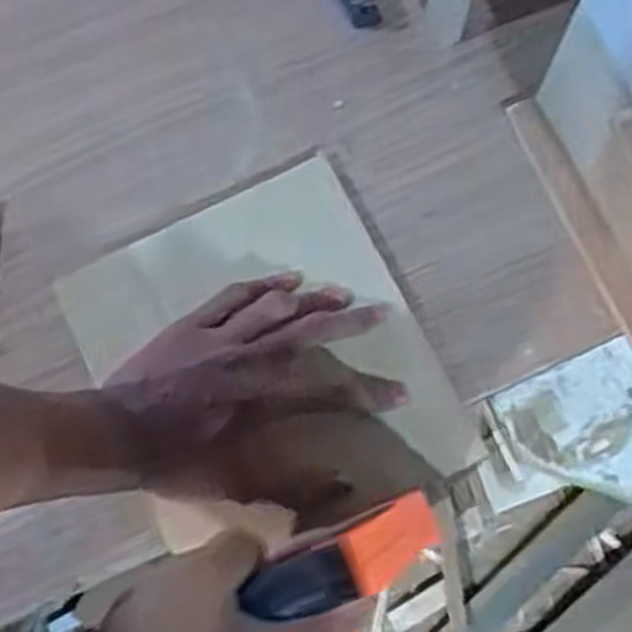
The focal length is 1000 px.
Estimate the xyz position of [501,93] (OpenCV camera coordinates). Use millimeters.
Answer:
(116, -139, 618)

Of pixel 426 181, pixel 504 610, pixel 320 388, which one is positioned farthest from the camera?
pixel 504 610

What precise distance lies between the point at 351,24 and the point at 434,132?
0.088 meters

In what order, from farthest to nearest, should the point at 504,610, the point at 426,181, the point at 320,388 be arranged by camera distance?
the point at 504,610, the point at 426,181, the point at 320,388

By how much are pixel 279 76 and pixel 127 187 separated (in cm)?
11.7

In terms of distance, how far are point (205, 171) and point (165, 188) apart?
0.086ft

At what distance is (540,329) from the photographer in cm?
58.1

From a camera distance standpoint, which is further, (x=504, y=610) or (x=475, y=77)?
(x=504, y=610)

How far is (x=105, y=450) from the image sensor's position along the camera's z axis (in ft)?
1.581

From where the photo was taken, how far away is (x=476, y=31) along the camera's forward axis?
627mm

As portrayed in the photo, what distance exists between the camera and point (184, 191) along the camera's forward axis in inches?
23.84

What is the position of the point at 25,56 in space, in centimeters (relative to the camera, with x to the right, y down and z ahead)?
(-18.3, -16.4, 62.8)

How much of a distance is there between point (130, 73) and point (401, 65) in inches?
6.71

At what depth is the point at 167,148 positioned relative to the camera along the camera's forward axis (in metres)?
0.615

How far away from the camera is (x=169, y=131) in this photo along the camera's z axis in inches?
24.31

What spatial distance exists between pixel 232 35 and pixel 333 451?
274 mm

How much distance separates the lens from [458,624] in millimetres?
1229

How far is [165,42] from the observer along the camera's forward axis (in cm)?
63.2

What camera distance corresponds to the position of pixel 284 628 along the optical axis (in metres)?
0.356

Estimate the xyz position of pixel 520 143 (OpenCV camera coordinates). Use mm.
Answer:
(126, -107, 611)

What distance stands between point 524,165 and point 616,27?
141mm

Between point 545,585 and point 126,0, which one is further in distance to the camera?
point 545,585

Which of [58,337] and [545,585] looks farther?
[545,585]
